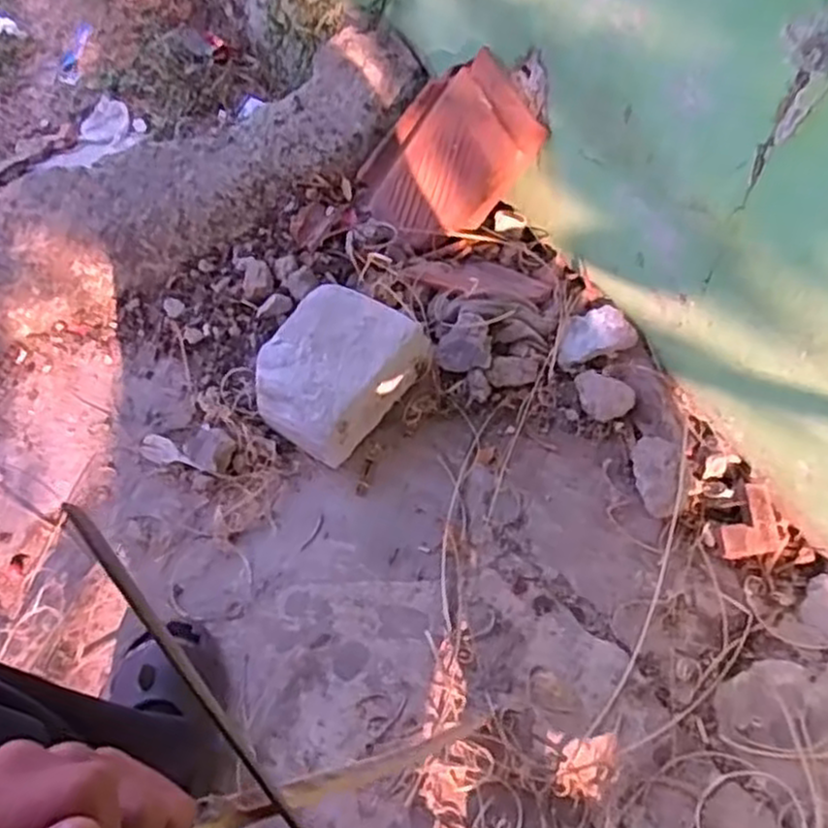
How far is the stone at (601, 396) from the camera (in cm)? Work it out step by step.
Edges: (578, 396), (635, 396)
Actual size ≈ 8.2 cm
Size in pixels = 635 − 578 = 57 px
Focal length ≈ 760 px
Distance from the camera = focal length × actual size ÷ size in pixels = 760 × 8.2 ÷ 57 = 109.3 cm
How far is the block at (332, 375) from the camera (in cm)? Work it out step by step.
Edges: (388, 306), (278, 432)
Actual size ≈ 24.2 cm
Size in pixels = √((388 − 278)² + (432 − 306)²) = 167 px
Distance from the camera = focal length × actual size ÷ size in pixels = 760 × 24.2 ÷ 167 = 110.1 cm
